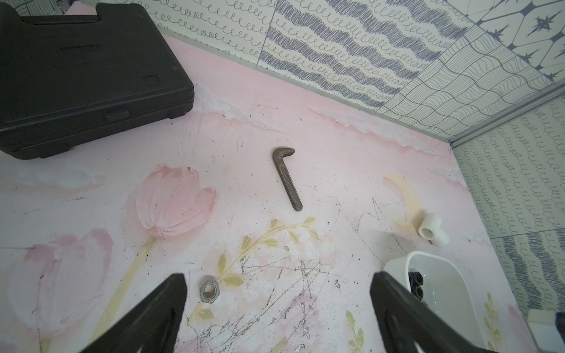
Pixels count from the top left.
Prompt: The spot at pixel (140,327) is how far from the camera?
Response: Around 0.064 meters.

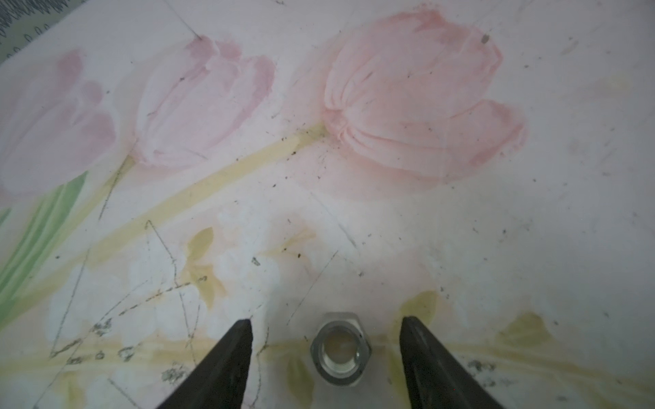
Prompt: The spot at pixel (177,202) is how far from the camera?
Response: Around 0.133 meters.

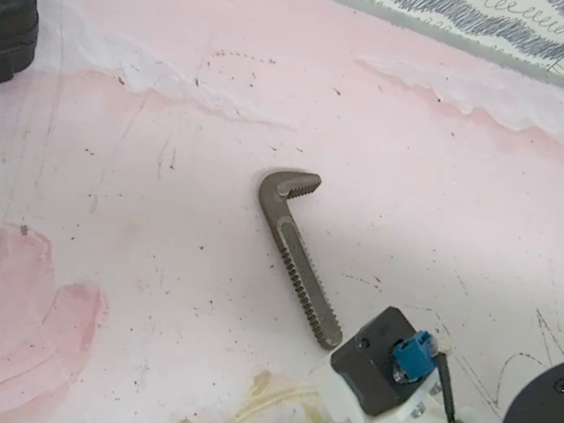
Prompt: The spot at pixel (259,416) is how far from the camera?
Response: Around 0.358 meters.

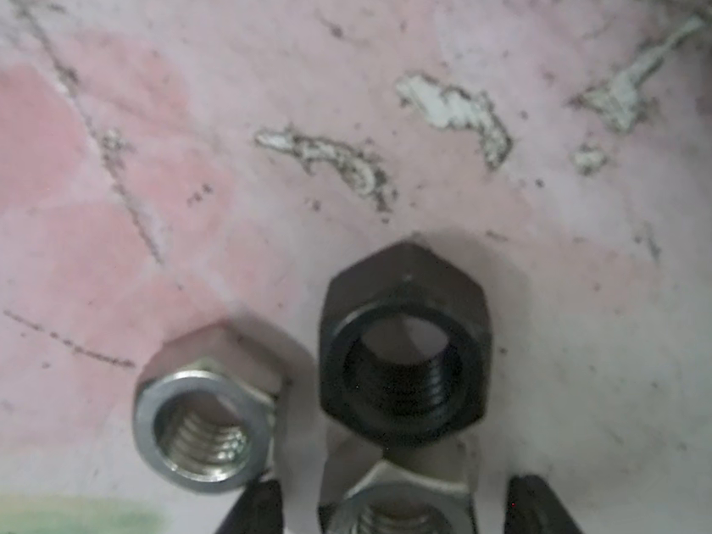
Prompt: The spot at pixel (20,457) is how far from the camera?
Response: Around 0.108 meters.

